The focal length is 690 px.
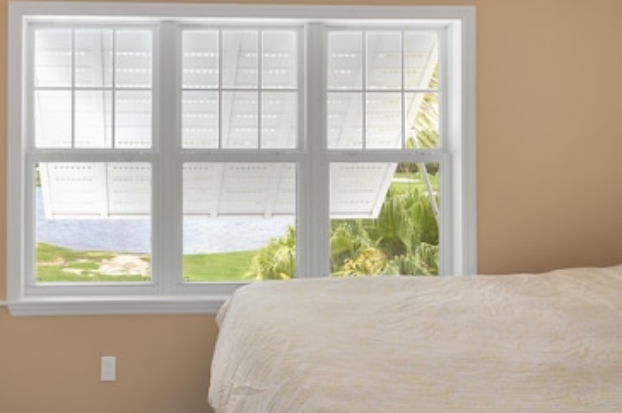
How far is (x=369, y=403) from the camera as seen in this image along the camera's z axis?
1494mm

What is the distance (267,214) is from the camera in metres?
3.54

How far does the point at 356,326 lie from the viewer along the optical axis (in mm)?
2250

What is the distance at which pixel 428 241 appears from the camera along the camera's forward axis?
12.0ft

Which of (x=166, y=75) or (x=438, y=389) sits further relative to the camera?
(x=166, y=75)

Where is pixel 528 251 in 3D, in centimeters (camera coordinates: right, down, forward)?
(106, 22, 356)

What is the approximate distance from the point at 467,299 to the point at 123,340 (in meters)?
1.62

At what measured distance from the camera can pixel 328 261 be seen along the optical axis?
3547 mm

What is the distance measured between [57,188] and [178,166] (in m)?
0.62

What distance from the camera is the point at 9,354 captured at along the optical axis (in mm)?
3191

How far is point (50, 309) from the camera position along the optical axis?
10.5 feet

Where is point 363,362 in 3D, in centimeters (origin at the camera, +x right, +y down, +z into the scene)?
(13, 40, 182)

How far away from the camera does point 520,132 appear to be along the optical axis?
3.52 metres

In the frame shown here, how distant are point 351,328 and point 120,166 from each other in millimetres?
1685

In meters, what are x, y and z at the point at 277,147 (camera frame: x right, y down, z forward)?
(-0.17, -0.30, 3.50)

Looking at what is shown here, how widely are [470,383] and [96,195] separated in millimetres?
2279

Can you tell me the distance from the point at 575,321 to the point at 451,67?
1.63 meters

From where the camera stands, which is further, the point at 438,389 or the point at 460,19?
the point at 460,19

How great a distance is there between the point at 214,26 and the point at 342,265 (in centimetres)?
139

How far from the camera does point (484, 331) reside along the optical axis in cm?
222
